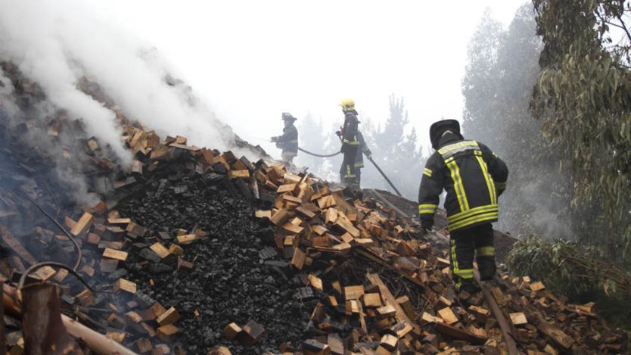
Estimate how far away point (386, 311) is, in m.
3.334
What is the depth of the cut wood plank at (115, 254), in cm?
303.7
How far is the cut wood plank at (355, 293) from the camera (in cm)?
345.7
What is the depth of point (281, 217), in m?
3.736
